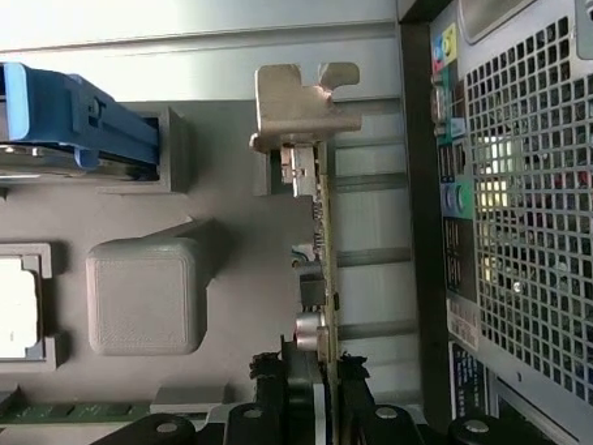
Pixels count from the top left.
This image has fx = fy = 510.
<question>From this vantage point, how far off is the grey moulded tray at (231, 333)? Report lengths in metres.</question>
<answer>0.270</answer>
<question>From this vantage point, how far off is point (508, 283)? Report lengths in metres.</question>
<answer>0.197</answer>
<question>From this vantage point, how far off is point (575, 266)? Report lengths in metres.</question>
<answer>0.152</answer>
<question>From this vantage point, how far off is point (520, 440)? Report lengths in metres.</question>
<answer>0.099</answer>
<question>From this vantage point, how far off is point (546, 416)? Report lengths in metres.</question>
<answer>0.175</answer>
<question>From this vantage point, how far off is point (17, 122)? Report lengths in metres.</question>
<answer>0.104</answer>
